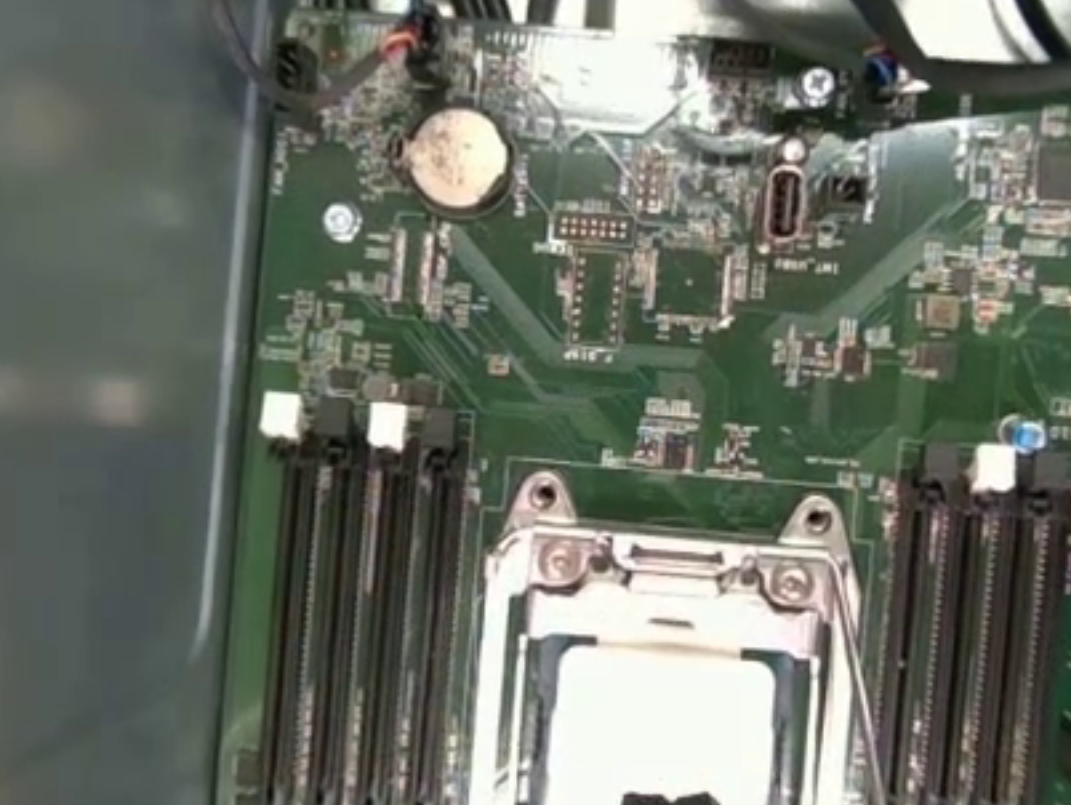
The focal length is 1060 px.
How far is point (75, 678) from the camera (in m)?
0.164
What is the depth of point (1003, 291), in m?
0.214
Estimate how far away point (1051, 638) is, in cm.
20.8
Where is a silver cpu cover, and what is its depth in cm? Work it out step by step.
Pixel: (651, 662)
Edge pixels: (477, 702), (850, 719)
Apparent size = sqrt((850 - 477)^2 + (719 - 702)^2) = 373 px
True size: about 7.5 cm
Depth = focal length * true size / apparent size = 1060 * 7.5 / 373 = 21.3 cm
